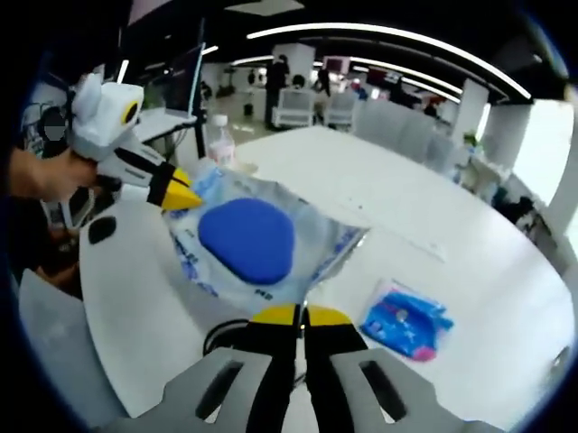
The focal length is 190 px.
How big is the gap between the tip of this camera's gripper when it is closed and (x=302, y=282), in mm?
15

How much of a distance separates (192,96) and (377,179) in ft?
2.016

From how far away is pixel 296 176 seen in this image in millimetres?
512

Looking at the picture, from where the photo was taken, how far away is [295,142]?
72.3cm

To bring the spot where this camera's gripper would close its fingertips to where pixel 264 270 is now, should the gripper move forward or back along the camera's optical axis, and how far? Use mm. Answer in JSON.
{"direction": "forward", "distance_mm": 19}

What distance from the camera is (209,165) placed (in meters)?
0.215

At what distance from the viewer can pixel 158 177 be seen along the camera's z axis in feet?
0.519

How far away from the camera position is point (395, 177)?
0.586 m

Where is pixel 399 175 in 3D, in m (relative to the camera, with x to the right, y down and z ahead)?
(0.364, -0.158, 0.603)

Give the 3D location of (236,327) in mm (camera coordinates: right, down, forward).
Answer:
(-77, 136, 204)

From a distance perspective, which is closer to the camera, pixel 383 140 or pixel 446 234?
pixel 446 234

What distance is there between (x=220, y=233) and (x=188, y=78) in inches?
21.86

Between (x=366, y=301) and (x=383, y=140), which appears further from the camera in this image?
(x=383, y=140)

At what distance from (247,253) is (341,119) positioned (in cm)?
288.4

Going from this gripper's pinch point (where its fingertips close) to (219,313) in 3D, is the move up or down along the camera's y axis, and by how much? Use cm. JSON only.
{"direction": "down", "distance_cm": 7.1}

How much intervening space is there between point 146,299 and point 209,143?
0.329 metres

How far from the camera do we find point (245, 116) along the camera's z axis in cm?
401.6

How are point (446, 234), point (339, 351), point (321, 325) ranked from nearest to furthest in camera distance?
point (339, 351)
point (321, 325)
point (446, 234)

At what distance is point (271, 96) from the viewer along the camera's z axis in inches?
107.56

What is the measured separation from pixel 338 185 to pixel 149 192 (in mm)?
436

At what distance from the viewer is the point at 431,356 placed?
0.165m

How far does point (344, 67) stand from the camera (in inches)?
92.11

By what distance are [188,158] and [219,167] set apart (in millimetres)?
1629

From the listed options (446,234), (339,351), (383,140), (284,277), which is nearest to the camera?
(339,351)

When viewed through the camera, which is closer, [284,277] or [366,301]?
[284,277]

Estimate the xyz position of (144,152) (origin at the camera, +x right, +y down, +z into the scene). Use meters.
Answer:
(-0.177, -0.077, 0.159)

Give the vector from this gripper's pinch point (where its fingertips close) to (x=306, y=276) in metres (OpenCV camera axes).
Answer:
(-0.004, -0.012, 0.014)
